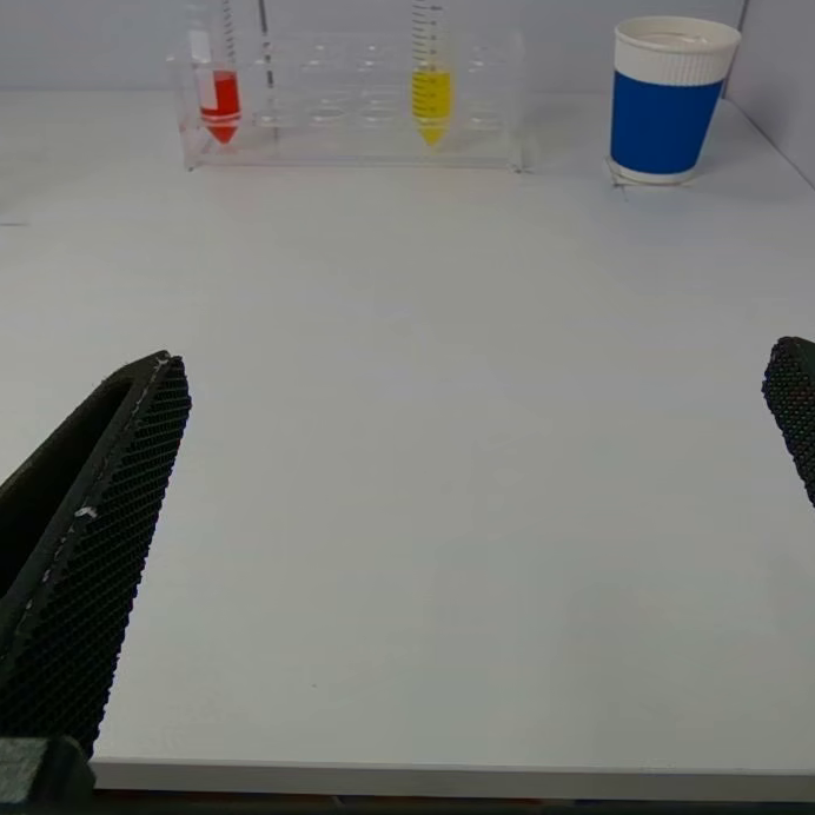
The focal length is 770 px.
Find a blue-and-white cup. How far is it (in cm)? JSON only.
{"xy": [676, 51], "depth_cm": 45.6}
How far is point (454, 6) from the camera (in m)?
0.632
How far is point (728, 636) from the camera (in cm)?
24.5
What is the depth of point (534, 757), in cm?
21.4
